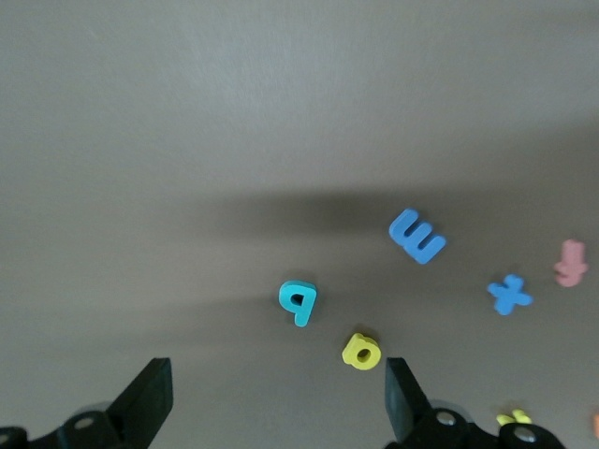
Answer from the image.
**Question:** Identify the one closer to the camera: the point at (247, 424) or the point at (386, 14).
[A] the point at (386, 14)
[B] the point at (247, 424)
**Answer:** [A] the point at (386, 14)

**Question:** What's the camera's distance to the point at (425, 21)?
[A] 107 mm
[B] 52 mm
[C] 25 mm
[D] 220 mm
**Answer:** [D] 220 mm

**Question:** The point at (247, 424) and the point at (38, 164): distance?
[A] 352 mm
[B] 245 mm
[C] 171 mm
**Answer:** [B] 245 mm

